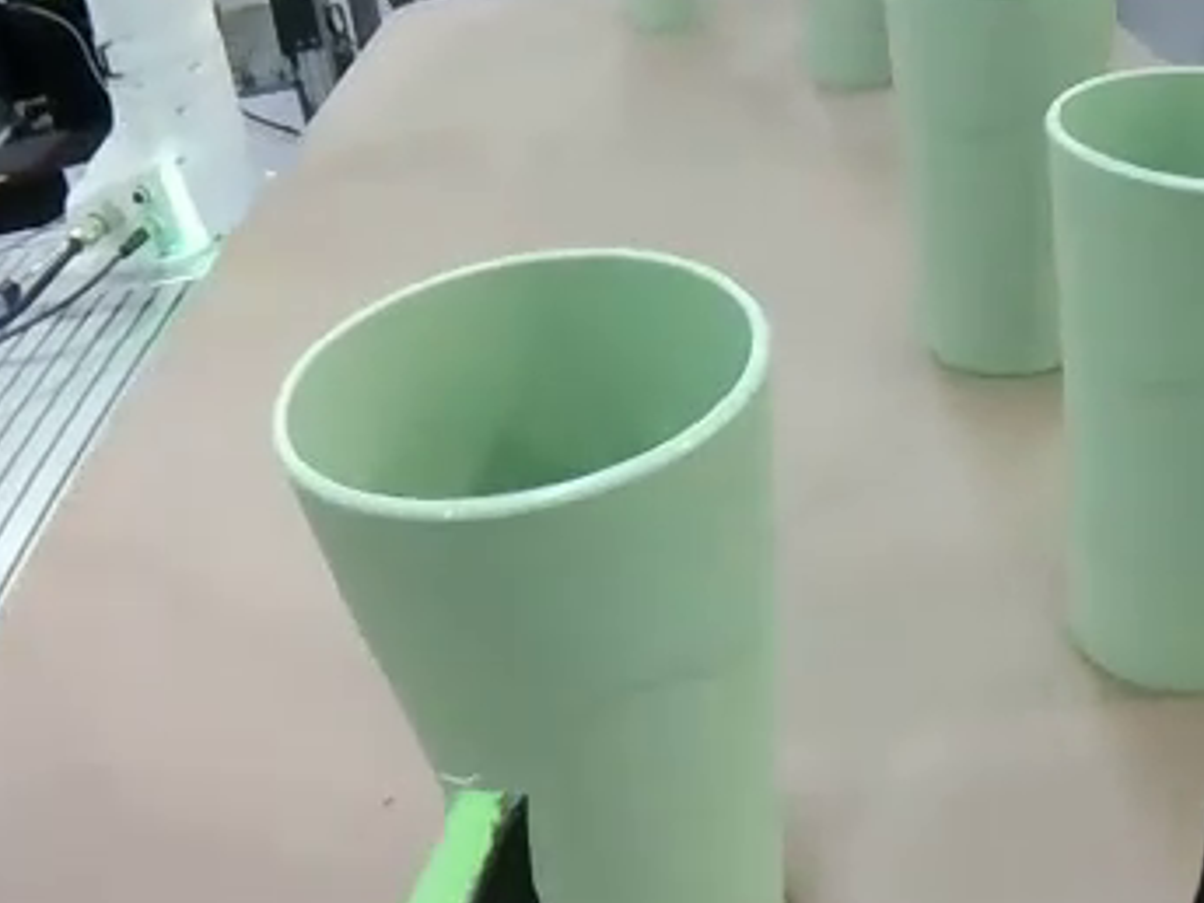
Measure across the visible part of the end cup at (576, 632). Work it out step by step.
Actual span ≈ 7.5 cm
Endpoints: (360, 638), (773, 627)
Span in pixels = √((773 − 360)² + (638 − 627)²) = 413 px
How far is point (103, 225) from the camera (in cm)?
96.9
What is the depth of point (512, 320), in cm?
25.6
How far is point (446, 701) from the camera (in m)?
0.212
